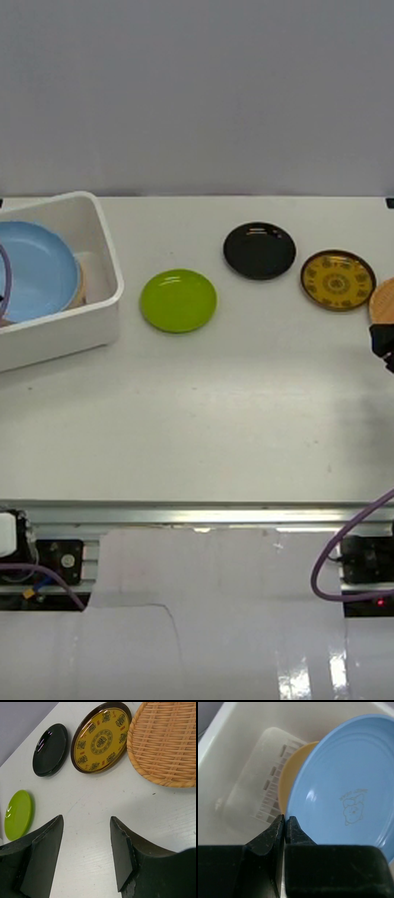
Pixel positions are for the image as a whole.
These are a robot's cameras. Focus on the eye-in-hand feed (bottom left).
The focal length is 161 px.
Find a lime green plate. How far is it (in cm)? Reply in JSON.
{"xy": [17, 814], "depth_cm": 48.5}
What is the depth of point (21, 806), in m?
0.483
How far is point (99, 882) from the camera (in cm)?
25.9
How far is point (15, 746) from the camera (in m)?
0.624
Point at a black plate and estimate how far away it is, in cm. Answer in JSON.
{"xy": [49, 749], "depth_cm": 44.0}
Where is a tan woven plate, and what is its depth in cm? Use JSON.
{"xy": [179, 743], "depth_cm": 21.7}
